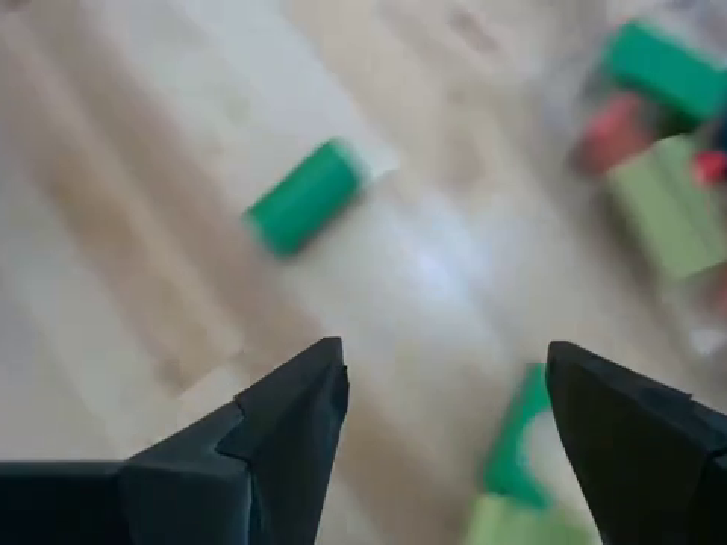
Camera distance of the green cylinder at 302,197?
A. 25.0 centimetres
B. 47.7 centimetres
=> A
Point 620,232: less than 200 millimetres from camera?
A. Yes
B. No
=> B
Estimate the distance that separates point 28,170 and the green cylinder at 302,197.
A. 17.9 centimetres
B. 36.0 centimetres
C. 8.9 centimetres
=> A
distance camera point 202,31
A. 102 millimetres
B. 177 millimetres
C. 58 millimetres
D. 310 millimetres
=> D
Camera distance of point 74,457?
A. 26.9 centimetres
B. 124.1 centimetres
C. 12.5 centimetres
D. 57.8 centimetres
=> A
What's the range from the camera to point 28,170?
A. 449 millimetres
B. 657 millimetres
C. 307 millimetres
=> C
